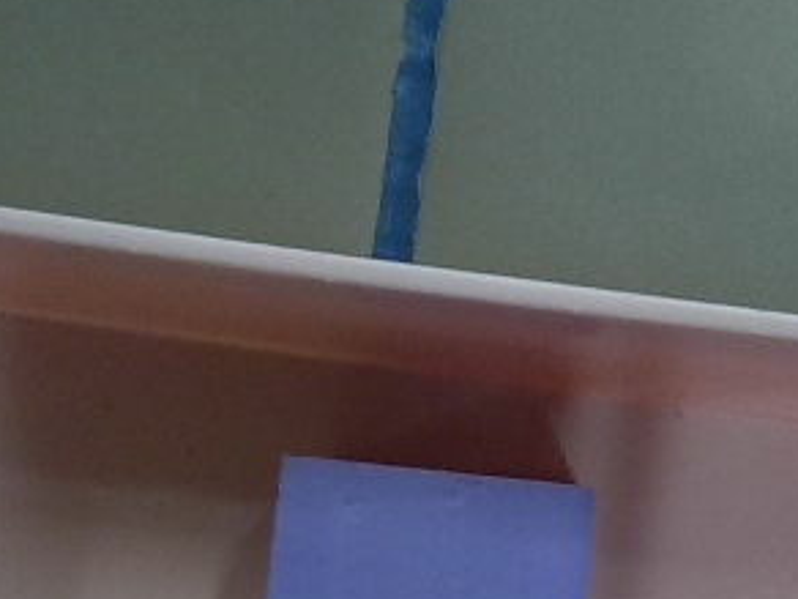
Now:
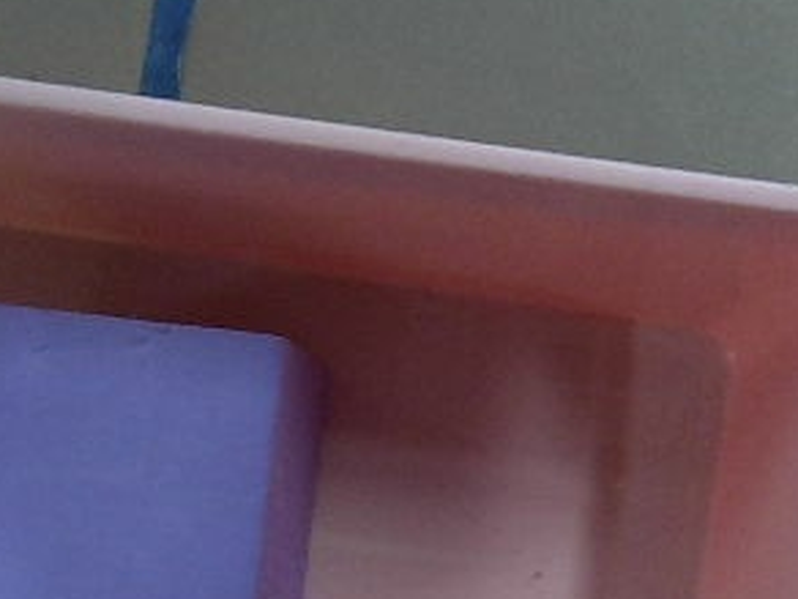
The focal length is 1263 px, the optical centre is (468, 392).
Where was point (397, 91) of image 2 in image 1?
[640, 209]
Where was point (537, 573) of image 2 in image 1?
out of view
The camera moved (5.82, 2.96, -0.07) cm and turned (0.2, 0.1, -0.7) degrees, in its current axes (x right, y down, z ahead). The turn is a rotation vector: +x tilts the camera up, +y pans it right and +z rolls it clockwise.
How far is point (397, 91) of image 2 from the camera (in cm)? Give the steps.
In image 1: (640, 209)
Lens distortion: small
Without the rotation = (640, 209) rotated by (-0.2, -0.1, 0.7) degrees = (640, 216)
Parallax in x = 640 − 397 = 243 px
Pixels from centre = 640 − 468 = 172 px
Depth = (focal length × move right − pixels from centre × move ahead) / parallax = (1263 × 5.82 − 172 × (-0.07)) / 243 = (7350.66 − (-12.04)) / 243 = 7362.7 / 243 = 30.3 cm
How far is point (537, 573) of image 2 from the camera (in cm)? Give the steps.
In image 1: out of view, so can't triangulate
Depth ≈ 29.2 cm
